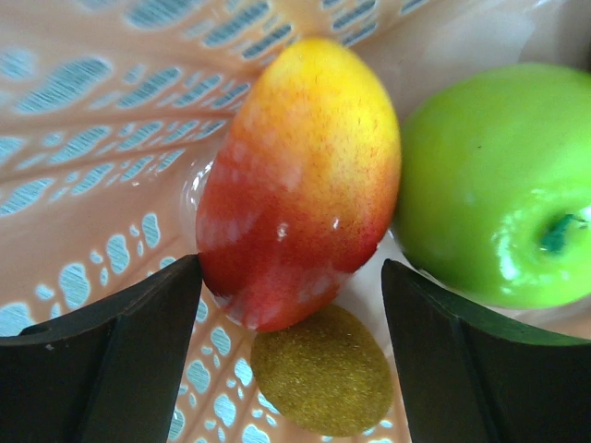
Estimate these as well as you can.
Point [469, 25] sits 0.14 m from the camera.
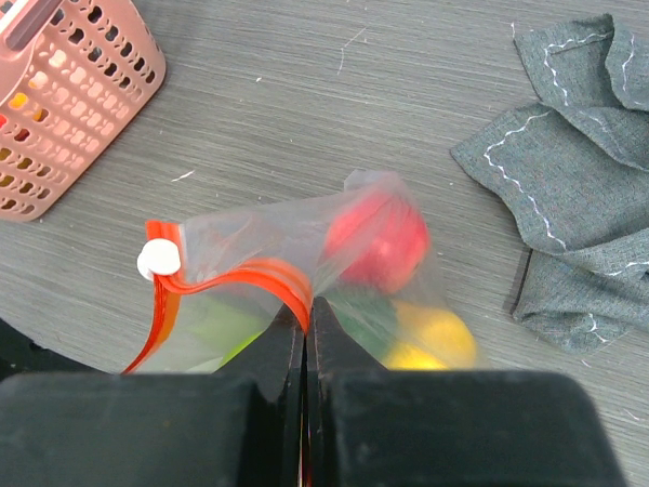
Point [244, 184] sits 0.41 m from the camera.
